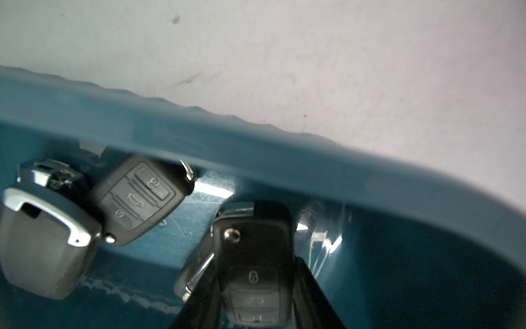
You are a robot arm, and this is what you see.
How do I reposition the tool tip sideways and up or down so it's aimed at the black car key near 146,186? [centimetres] Translate 5.3 cm left and 4.0 cm up.
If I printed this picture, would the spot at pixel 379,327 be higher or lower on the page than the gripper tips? In the picture, the spot at pixel 379,327 appears lower than the gripper tips.
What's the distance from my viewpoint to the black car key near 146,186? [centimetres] Looks like 8.7 cm.
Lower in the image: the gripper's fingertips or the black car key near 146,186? The gripper's fingertips are lower in the image.
